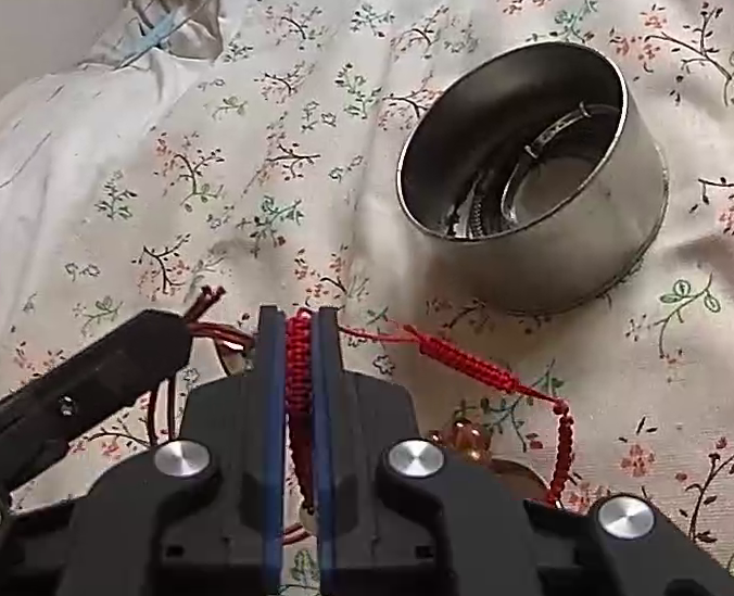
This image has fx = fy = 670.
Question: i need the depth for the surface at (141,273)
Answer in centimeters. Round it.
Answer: 44 centimeters

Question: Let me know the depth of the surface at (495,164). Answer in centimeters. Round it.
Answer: 29 centimeters

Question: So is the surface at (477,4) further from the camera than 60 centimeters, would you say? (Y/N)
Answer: N

